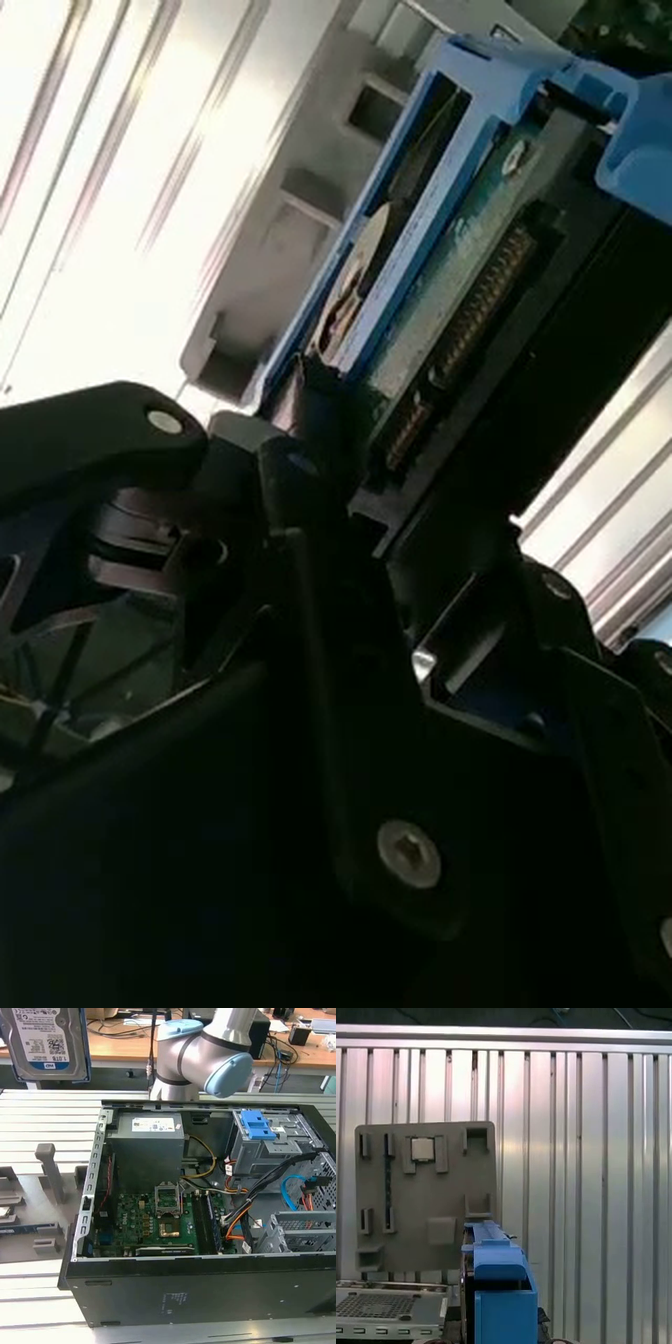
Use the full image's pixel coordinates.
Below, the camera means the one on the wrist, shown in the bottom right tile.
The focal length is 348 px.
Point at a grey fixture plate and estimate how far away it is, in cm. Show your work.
Pixel: (427, 1195)
Opposite edges: (423, 1123), (423, 1271)
Span in pixels = 1271 - 1123 = 148 px
Physical span ≈ 21.9 cm
Distance from the camera = focal length · physical span / span in pixels = 348 · 21.9 / 148 = 51.5 cm
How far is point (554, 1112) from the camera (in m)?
0.529
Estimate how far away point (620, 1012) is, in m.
1.388
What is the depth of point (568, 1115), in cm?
52.7
